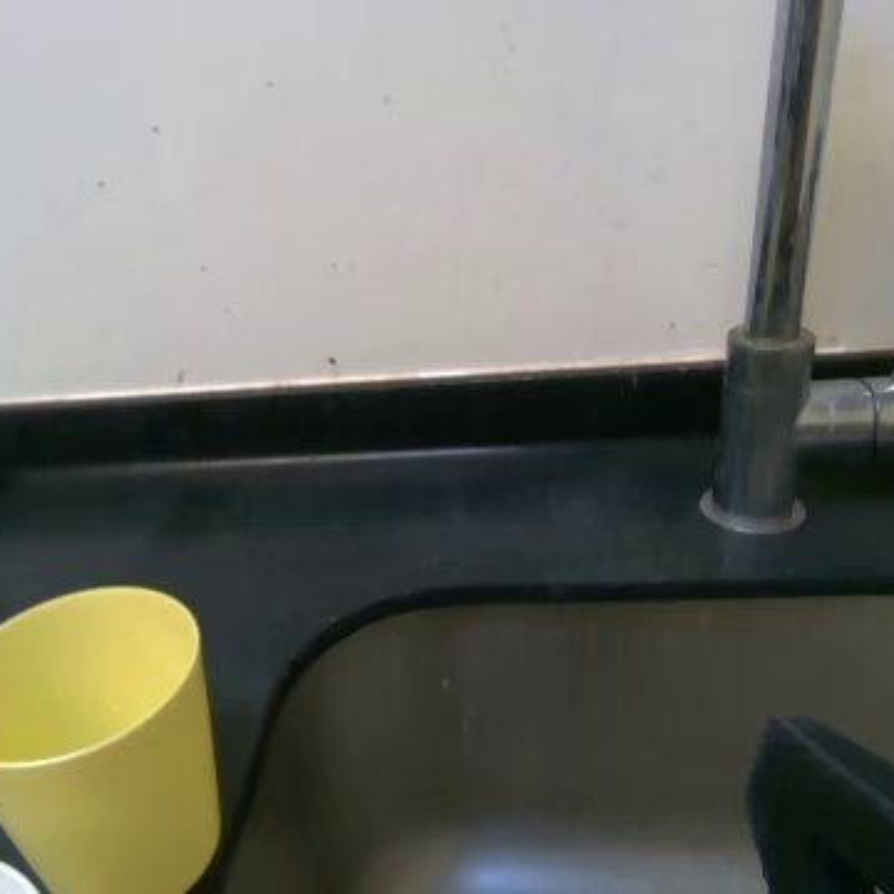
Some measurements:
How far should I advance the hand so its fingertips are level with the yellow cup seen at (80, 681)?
About 124 mm along the axis.
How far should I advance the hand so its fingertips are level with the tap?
About 263 mm along the axis.
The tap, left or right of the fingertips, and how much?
That's 190 mm to the right.
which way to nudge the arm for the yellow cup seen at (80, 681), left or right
Left, judging by the image.
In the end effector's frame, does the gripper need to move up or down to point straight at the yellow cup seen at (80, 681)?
Go down.
